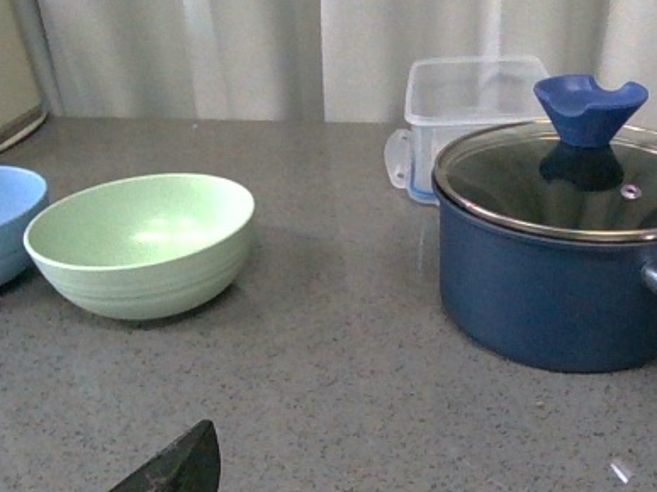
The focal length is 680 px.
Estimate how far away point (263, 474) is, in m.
0.310
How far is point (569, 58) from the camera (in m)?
0.721
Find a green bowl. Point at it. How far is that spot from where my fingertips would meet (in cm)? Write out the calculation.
Where the fingertips would meet: pixel (483, 439), depth ≈ 10.0 cm
Green bowl: pixel (145, 246), depth ≈ 47.7 cm
Ahead = object depth - fingertip depth = 47.7 - 10.0 = 37.7 cm
Right of the fingertips ≈ -21.0 cm
Down from the fingertips ≈ -5.2 cm
Straight-line distance = √(ahead² + right² + down²) = √(37.7² + (-21.0)² + (-5.2)²) = 43.5 cm
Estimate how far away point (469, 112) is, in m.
0.719
